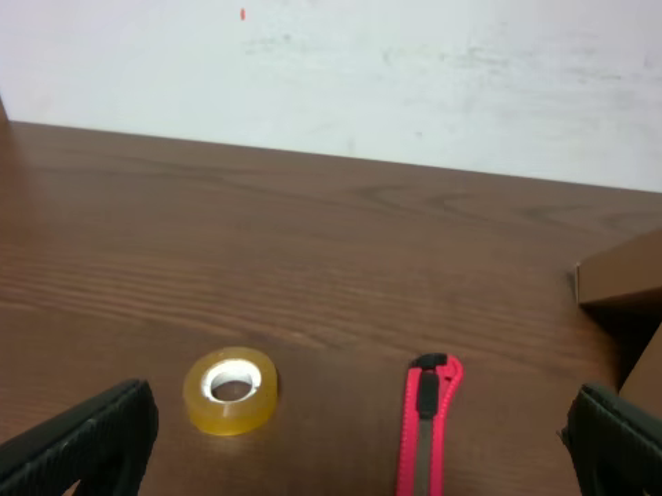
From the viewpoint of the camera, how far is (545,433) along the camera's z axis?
0.894 ft

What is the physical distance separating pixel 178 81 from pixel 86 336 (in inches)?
15.40

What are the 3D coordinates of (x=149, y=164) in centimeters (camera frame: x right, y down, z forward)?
(-22.8, -10.6, 58.0)

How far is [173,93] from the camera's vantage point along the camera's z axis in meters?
0.612

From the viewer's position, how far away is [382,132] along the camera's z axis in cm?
58.7

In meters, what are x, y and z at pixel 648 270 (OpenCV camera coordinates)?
(0.212, 0.015, 0.284)

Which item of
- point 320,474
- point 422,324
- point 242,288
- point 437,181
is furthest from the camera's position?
point 437,181

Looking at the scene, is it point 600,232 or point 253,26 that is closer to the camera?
point 600,232

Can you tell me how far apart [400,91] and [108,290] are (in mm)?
394

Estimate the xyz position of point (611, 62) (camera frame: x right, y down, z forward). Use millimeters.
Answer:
(320, -212, 487)

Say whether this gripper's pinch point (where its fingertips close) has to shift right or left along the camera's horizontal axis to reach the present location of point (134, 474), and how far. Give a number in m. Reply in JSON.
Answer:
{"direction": "left", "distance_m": 0.045}

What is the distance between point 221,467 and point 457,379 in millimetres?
158

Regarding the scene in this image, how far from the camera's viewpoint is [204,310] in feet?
1.180

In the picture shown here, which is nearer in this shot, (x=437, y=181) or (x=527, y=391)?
(x=527, y=391)

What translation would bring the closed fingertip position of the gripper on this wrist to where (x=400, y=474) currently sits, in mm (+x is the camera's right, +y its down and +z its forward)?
(34, 94, 153)

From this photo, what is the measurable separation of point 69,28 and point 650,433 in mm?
721

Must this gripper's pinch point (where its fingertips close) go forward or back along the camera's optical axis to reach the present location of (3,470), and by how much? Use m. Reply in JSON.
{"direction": "back", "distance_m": 0.034}

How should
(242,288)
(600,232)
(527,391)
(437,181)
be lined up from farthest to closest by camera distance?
(437,181), (600,232), (242,288), (527,391)

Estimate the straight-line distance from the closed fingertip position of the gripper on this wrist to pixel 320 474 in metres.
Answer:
0.182

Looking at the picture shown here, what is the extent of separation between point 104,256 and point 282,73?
12.19 inches

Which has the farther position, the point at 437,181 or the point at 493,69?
the point at 437,181

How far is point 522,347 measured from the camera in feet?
1.091

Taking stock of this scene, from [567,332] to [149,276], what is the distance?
0.351m

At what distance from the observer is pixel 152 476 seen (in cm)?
24.9

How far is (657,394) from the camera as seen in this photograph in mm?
251

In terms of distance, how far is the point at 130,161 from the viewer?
0.581 meters

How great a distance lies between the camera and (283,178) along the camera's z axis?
1.838 feet
